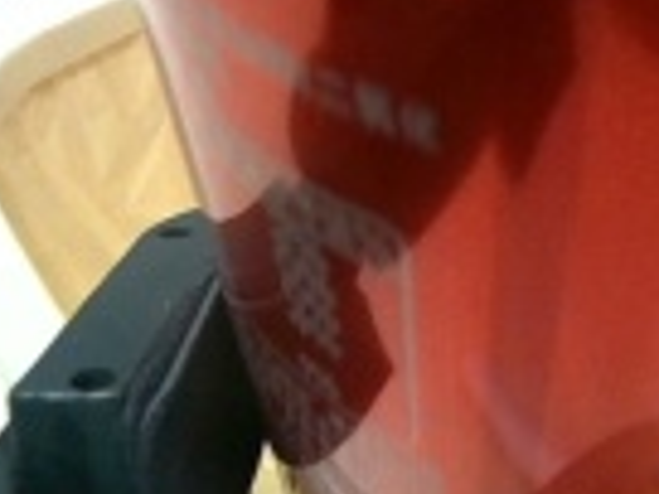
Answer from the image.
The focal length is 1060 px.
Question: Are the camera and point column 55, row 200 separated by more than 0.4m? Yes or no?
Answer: No.

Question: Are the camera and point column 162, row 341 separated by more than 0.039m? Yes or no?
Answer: Yes.

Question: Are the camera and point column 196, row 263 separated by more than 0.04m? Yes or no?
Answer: Yes.

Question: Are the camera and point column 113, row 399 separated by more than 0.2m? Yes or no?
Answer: No.

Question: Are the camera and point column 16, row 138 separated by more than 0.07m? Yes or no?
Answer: Yes.

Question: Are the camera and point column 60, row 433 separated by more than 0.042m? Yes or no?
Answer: Yes.

